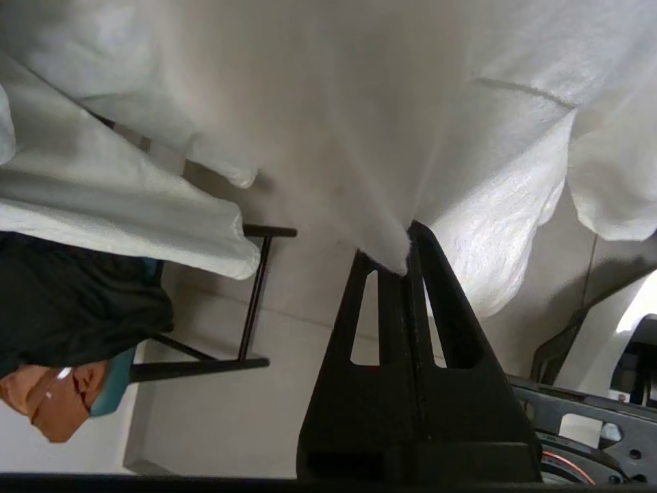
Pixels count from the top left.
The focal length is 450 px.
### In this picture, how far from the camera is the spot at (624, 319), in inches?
Roughly 31.1 inches

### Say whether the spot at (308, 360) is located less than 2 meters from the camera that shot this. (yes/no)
Yes

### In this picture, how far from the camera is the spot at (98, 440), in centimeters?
Roughly 126.8 centimeters

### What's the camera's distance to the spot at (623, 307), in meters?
Roughly 0.797 meters

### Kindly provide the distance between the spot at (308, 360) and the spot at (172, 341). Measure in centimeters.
Roughly 41.5 centimeters

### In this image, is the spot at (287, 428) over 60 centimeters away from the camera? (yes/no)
Yes

